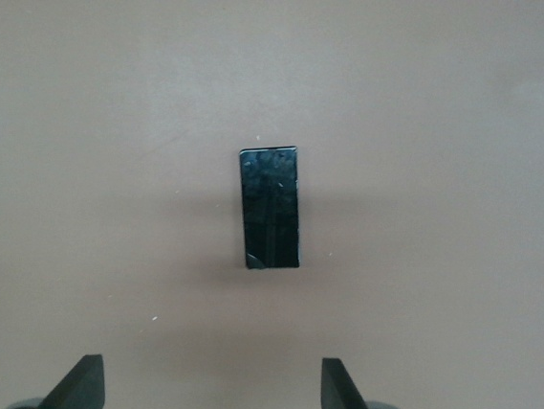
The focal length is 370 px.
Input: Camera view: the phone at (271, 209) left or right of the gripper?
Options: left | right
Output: right
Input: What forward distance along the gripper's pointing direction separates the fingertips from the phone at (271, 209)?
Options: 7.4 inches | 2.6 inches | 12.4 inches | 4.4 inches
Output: 12.4 inches
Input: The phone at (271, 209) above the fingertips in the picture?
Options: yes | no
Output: yes
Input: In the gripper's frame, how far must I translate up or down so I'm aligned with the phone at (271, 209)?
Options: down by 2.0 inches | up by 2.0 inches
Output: up by 2.0 inches
